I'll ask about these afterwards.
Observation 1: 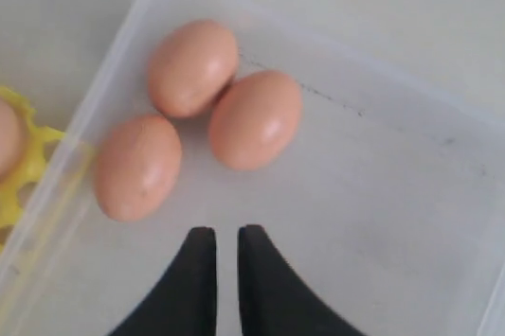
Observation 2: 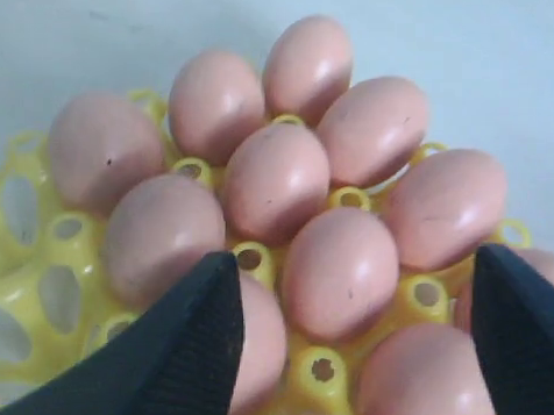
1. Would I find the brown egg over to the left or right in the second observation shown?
left
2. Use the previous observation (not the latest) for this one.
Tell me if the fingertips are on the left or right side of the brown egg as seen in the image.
right
